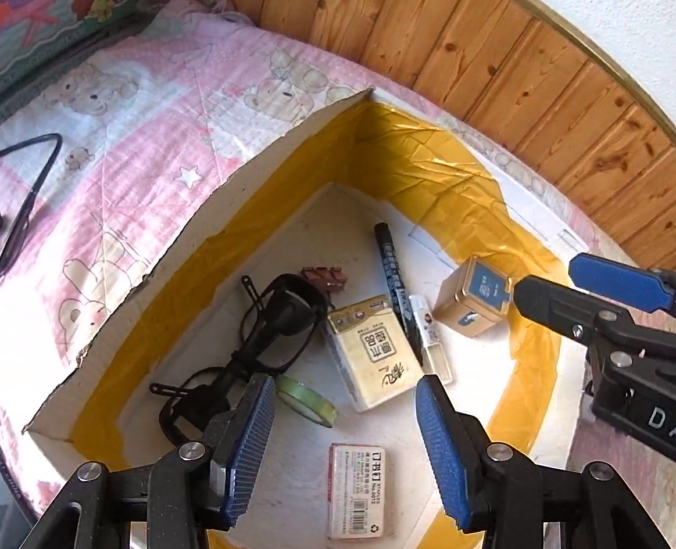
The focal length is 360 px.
**Estimate the real-world distance between the spot at (297, 363) and the pink quilt at pixel (127, 125). Use m.**
0.304 m

**Say the depth of the white tube at pixel (431, 334). Use m.**
0.287 m

**Which lies at a shorter distance from the camera: the green tape roll at pixel (303, 399) or the tissue pack at pixel (371, 352)?**
the green tape roll

